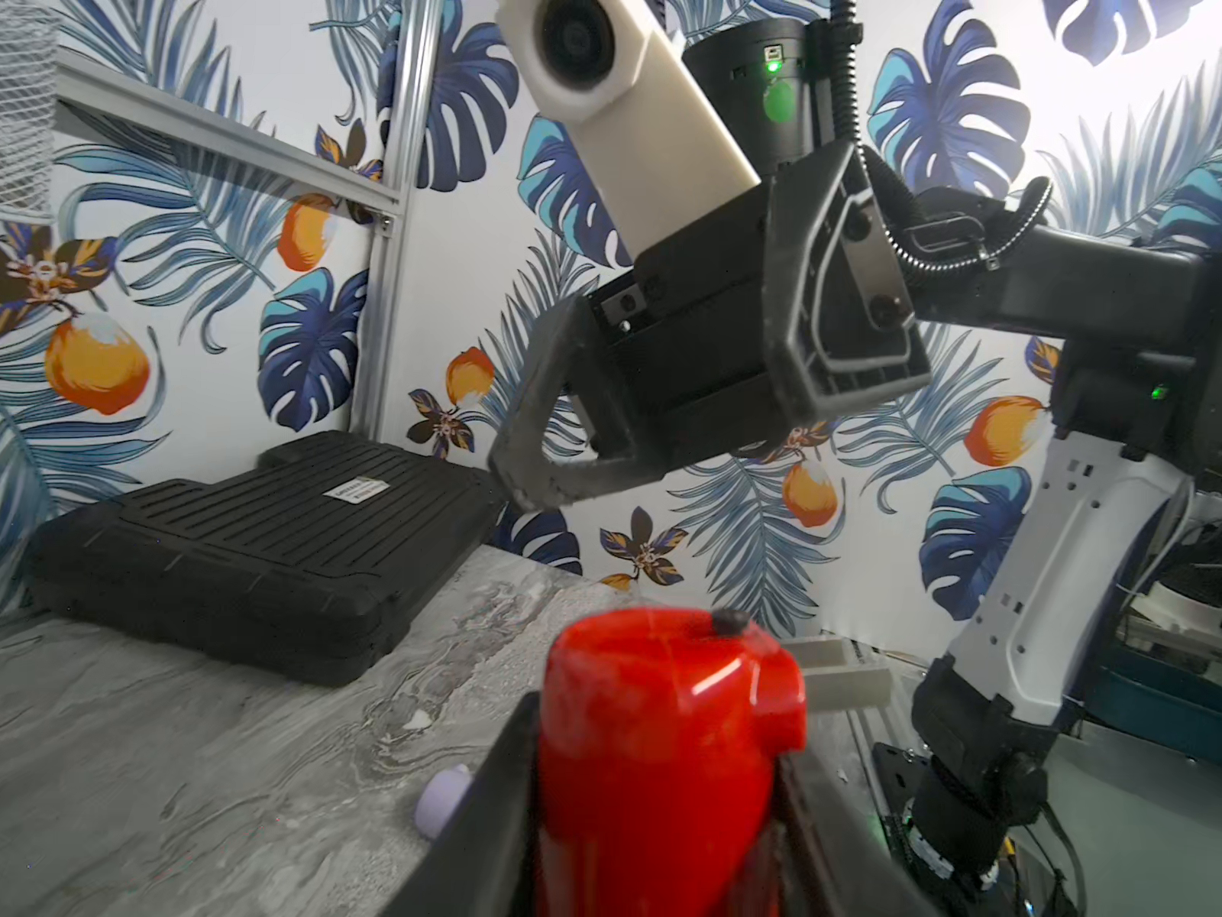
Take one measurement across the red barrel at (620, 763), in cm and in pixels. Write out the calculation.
Physical size ≈ 3.3 cm
Opposite edges: (538, 763), (774, 763)
Apparent size = 774 − 538 = 236 px
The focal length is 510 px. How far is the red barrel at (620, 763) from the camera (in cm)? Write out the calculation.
Depth = focal length × physical size / apparent size = 510 × 3.3 / 236 = 7.1 cm
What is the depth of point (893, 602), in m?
0.696
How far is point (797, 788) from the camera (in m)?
0.071
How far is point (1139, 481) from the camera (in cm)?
34.1
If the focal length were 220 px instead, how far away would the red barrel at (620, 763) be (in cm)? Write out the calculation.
Depth = focal length × physical size / apparent size = 220 × 3.3 / 236 = 3.1 cm
